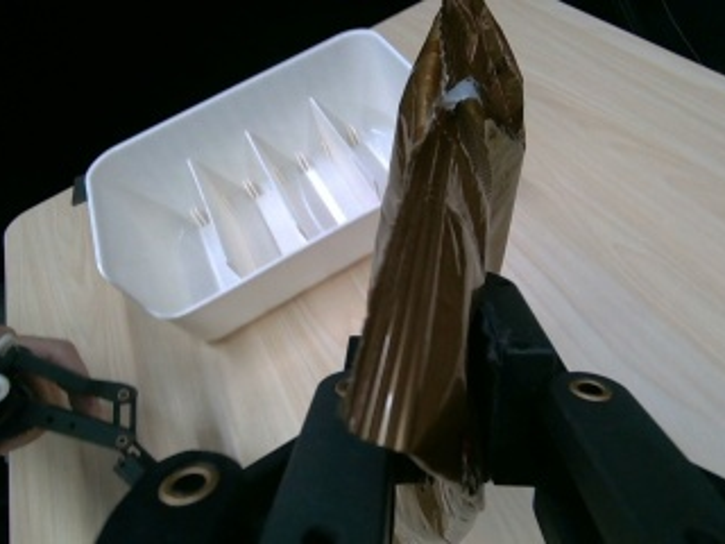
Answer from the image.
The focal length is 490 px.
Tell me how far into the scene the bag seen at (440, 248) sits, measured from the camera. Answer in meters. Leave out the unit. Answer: 0.068
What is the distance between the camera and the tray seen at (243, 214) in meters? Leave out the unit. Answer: 0.424
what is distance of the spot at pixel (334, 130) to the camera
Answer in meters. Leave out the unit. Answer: 0.385
